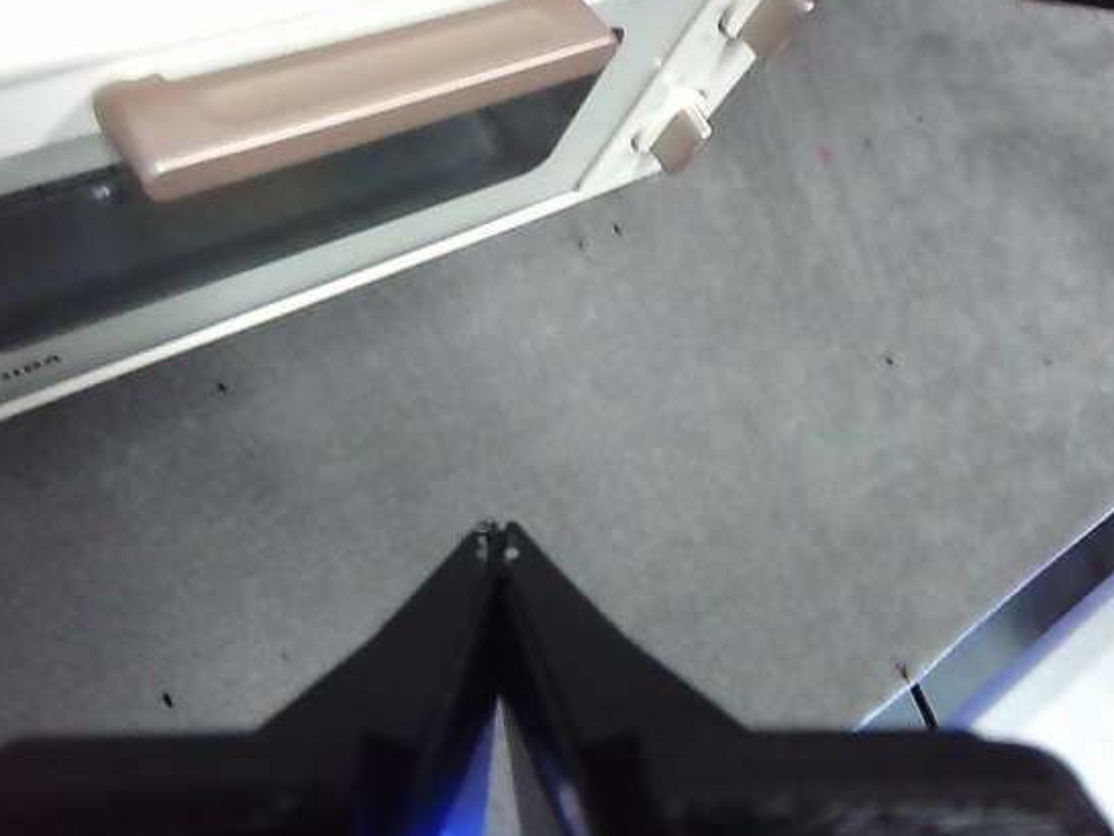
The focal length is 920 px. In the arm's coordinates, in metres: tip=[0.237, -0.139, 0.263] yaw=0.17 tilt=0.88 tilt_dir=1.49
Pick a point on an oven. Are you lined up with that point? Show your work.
Oven: at (686, 1)
Going straight down, the gripper lands at: (306, 765)
Offset right in the image ≈ 0.093 m
Offset up in the image ≈ 0.232 m
Image right, in the arm's axes = (cos(yaw), sin(yaw)) = (cos(0.17), sin(0.17)) = (0.986, 0.169)
Image up, in the arm's axes = (-sin(yaw), cos(yaw)) = (-0.169, 0.986)
Move = offset right × image right + offset up × image up = 0.093 × (0.986, 0.169) + 0.232 × (-0.169, 0.986) = (0.052, 0.244) m
New position = tip + move = (0.237, -0.139) + (0.052, 0.244) = (0.289, 0.105) m
Distance to move = √(0.052² + 0.244²) = 0.249 m
Lined up (within 0.02 m)? 0.249 ≥ 0.02, so no
